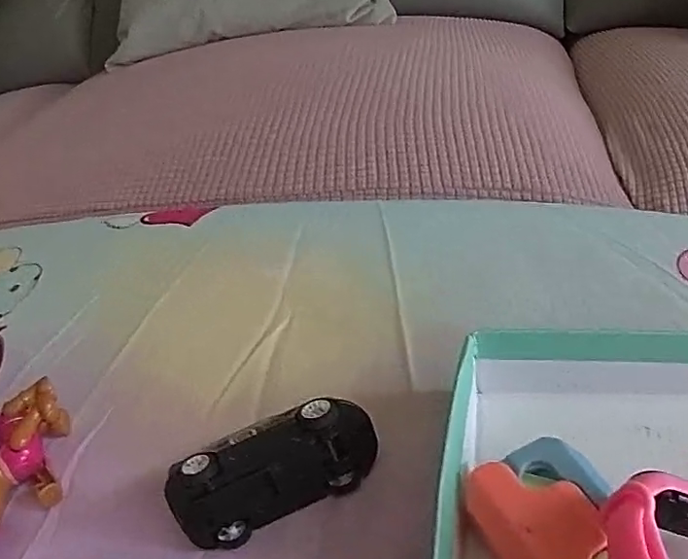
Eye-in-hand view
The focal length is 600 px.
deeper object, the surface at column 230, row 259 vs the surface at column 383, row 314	the surface at column 230, row 259
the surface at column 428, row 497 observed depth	19 centimetres
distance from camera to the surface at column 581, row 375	21 centimetres
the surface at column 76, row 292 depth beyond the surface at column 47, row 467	10 centimetres
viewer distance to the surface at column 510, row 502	16 centimetres
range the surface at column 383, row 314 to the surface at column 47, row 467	16 centimetres
